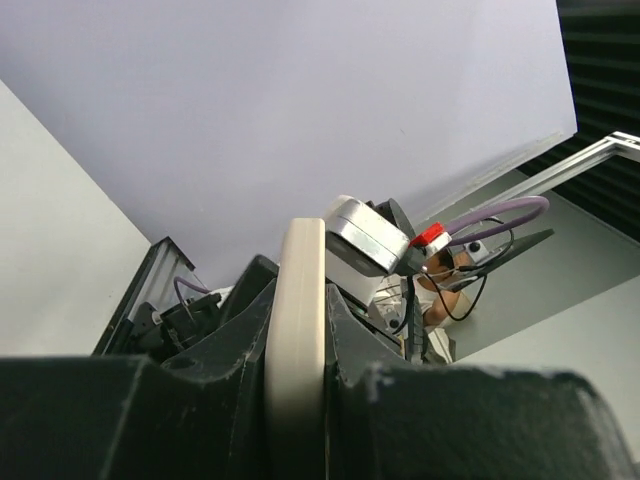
the surface at column 46, row 248 depth: 20.5 in
the surface at column 521, row 91 depth: 33.4 in
the surface at column 186, row 202 depth: 31.5 in
the surface at column 190, row 84 depth: 27.5 in
the surface at column 34, row 163 depth: 22.9 in
